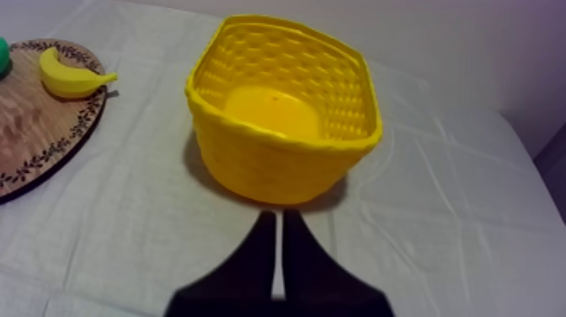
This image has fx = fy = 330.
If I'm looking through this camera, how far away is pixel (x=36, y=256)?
20.7cm
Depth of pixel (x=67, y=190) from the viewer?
25.8cm
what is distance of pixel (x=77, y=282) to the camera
21.0cm
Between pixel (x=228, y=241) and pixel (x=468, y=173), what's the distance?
39.7cm
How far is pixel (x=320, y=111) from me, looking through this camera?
43.3cm
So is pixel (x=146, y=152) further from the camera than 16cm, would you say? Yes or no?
Yes
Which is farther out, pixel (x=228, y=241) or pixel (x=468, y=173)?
Pixel (x=468, y=173)
